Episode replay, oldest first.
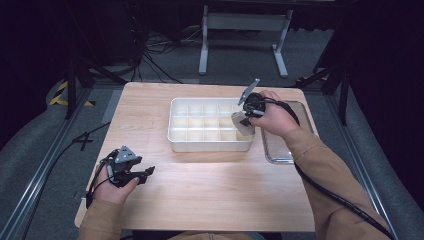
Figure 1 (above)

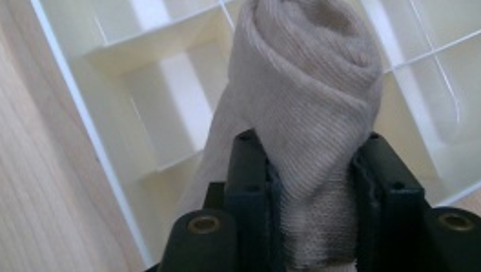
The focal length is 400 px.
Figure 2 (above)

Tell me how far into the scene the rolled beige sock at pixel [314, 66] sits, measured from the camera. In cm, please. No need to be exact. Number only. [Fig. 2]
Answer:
8
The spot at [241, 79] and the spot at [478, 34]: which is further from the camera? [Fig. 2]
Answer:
spot at [478, 34]
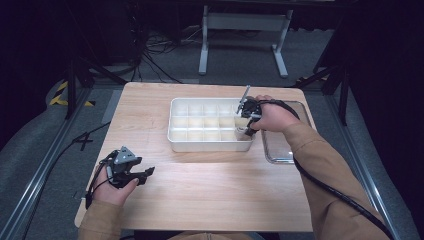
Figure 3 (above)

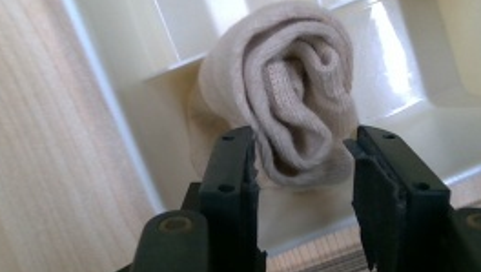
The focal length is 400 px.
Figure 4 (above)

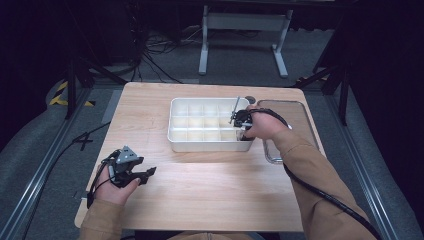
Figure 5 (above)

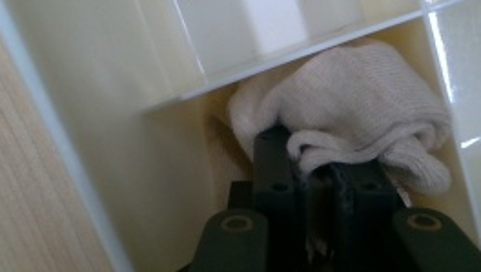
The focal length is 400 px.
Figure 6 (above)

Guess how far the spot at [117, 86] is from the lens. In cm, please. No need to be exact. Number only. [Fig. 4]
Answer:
11
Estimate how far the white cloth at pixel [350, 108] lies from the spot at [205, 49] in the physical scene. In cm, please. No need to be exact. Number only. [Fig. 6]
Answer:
6
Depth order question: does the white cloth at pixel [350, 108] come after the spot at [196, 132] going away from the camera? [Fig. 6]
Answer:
nope
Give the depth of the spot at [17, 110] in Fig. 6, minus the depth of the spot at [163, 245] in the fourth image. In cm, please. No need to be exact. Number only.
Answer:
8
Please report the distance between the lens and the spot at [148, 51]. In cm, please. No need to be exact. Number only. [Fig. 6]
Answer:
13
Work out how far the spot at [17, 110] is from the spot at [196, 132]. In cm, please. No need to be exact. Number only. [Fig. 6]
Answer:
7
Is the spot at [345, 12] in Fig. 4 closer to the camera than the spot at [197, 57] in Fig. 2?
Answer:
yep
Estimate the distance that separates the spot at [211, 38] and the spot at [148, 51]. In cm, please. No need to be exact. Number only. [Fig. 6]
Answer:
2
